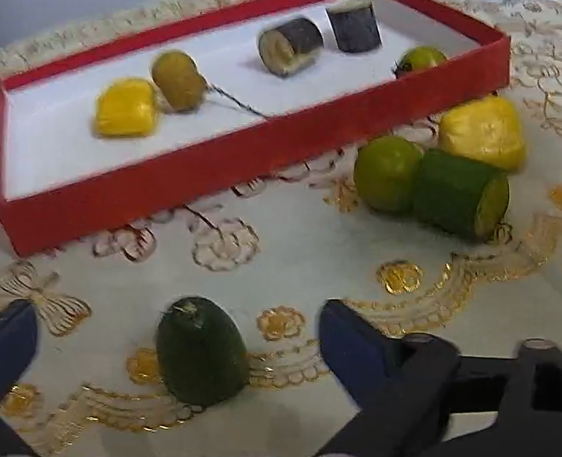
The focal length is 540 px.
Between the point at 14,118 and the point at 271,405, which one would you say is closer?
the point at 271,405

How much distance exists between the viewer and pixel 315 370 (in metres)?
0.19

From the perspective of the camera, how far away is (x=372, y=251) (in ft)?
0.77

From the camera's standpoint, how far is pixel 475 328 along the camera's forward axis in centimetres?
19.7

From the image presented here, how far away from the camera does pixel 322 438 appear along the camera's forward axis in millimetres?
170

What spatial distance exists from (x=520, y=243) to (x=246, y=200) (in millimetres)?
134

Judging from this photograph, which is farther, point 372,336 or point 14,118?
point 14,118

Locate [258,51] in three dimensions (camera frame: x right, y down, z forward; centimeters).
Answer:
(-1.4, -12.5, 37.3)

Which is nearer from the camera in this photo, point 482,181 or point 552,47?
point 482,181

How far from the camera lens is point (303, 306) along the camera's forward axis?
8.50 inches

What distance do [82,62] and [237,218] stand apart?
213mm

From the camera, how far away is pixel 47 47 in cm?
49.6

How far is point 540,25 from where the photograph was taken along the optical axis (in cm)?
41.0

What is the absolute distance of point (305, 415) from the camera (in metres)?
0.18

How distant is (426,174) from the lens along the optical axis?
23.0 cm

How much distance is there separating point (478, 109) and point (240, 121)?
14.3cm

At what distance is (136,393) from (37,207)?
4.09 inches

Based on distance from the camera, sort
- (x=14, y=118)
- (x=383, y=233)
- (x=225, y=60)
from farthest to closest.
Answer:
(x=225, y=60) > (x=14, y=118) > (x=383, y=233)

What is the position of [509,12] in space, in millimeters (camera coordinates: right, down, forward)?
(216, -187, 440)

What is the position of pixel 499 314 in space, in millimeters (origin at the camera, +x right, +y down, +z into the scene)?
(87, 34, 201)

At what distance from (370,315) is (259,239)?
0.07 m

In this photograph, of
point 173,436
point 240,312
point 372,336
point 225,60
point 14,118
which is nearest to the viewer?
point 372,336

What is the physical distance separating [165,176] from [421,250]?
12.3 cm
